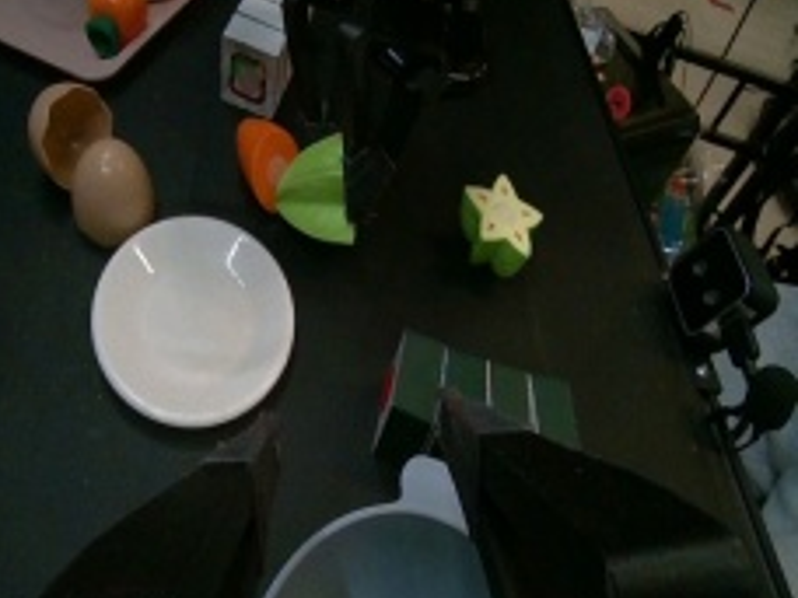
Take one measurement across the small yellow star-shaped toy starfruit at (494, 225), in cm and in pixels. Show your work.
Actual size ≈ 4.1 cm
Edge pixels: (463, 225), (533, 225)
Size in the image = 533 - 463 = 70 px
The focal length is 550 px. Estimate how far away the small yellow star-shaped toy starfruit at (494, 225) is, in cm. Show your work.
Distance = focal length × actual size / size in the image = 550 × 4.1 / 70 = 32.2 cm
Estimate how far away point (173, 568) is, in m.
0.063
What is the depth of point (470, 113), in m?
0.406
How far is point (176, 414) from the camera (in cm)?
24.9
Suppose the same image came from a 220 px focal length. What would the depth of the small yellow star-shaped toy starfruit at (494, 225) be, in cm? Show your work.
Distance = focal length × actual size / size in the image = 220 × 4.1 / 70 = 12.9 cm
